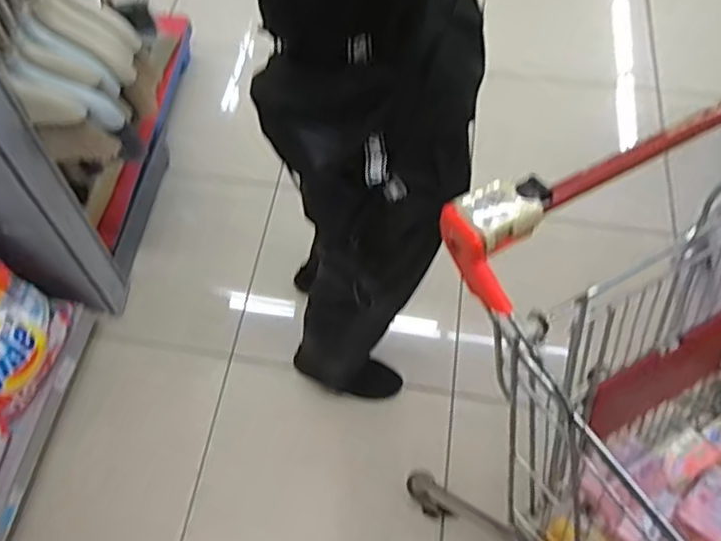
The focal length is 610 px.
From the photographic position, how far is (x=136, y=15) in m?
1.79

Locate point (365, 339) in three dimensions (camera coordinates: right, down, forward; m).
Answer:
(0.007, 0.144, 1.259)

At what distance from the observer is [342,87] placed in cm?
67.2

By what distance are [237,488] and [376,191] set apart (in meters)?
0.99

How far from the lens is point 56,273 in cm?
149.0

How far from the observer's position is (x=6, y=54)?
1.11 m

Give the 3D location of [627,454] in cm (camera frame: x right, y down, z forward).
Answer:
(39.5, 27.6, 93.9)

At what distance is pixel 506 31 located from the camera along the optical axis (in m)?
2.38

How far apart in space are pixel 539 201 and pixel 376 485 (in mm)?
1078

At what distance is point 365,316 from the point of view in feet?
3.81

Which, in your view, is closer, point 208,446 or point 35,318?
point 35,318

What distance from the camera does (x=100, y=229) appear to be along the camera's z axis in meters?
1.70

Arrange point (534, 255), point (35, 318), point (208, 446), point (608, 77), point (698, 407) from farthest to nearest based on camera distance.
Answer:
1. point (608, 77)
2. point (534, 255)
3. point (208, 446)
4. point (35, 318)
5. point (698, 407)

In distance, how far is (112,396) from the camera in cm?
160.6

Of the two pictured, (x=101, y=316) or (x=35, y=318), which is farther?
(x=101, y=316)

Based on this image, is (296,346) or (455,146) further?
(296,346)

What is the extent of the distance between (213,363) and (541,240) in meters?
0.95

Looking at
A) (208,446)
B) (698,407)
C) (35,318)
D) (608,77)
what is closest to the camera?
(698,407)

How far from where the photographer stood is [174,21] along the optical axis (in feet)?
6.80

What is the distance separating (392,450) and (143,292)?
84.4 centimetres

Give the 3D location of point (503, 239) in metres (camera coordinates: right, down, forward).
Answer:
(0.140, -0.030, 0.618)

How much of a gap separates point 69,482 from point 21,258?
0.60 m

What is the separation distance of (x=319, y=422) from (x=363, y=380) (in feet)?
0.57
